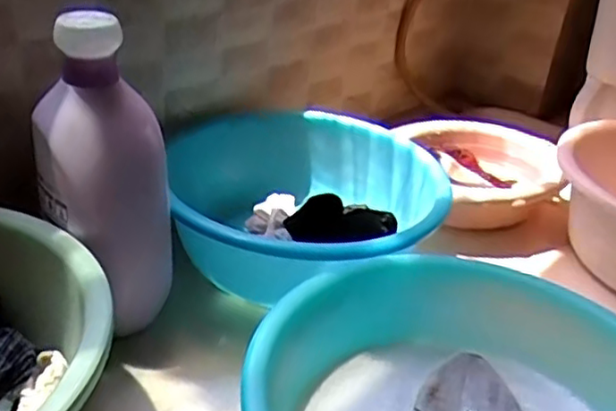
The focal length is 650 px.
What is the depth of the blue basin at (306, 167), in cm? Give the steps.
Opposite edges: (170, 203), (451, 203)
Real size: about 36.8 cm
Apparent size = 451 - 170 = 281 px
Distance = focal length * real size / apparent size = 650 * 36.8 / 281 = 85.1 cm
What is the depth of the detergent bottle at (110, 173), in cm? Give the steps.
Opposite edges: (82, 8), (120, 335)
Real size: about 34.6 cm
Apparent size = sqrt((120 - 82)^2 + (335 - 8)^2) = 329 px
Distance = focal length * real size / apparent size = 650 * 34.6 / 329 = 68.4 cm
